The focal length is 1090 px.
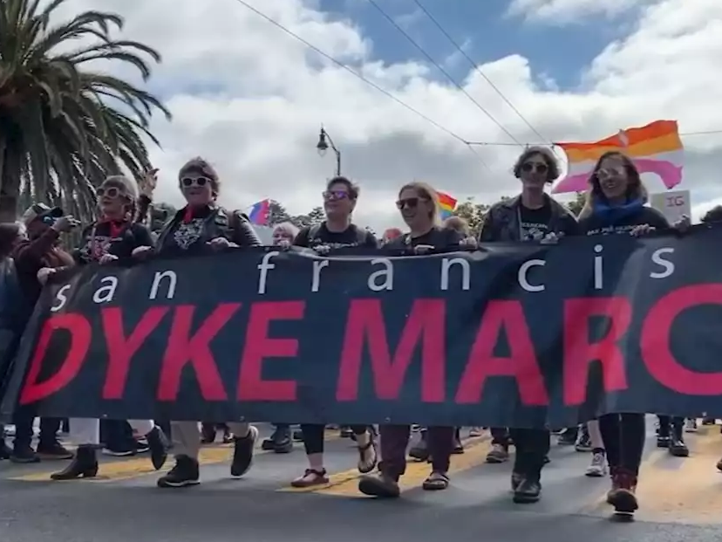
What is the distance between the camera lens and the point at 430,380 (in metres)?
5.75

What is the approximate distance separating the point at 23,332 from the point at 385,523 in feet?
11.1

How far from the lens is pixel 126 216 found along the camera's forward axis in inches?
287

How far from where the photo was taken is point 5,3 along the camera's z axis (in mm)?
19271

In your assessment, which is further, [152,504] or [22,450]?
[22,450]

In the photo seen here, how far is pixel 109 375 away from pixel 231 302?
2.84 ft

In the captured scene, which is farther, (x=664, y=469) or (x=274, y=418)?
(x=664, y=469)

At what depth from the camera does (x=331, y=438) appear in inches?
409

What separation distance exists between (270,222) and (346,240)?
25988 millimetres

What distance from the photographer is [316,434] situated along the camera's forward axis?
6.43 meters

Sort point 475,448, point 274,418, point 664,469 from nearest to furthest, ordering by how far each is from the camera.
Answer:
point 274,418
point 664,469
point 475,448

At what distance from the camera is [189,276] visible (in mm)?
6641

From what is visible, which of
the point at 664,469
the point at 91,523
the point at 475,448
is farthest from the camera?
the point at 475,448

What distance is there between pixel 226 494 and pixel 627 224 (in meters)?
2.65

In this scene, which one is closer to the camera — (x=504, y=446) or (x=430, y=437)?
(x=430, y=437)

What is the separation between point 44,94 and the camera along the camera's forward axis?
19.5m

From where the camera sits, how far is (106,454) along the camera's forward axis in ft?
28.2

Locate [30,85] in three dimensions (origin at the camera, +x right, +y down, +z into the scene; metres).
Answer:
(-5.83, -3.27, 19.41)

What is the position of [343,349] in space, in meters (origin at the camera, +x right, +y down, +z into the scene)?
(-0.09, 0.44, 6.03)

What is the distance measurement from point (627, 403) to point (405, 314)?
139cm

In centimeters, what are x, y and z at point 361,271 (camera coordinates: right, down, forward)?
(0, 0, 622)

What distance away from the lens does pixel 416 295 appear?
6.01 metres

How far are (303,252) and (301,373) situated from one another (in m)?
0.78
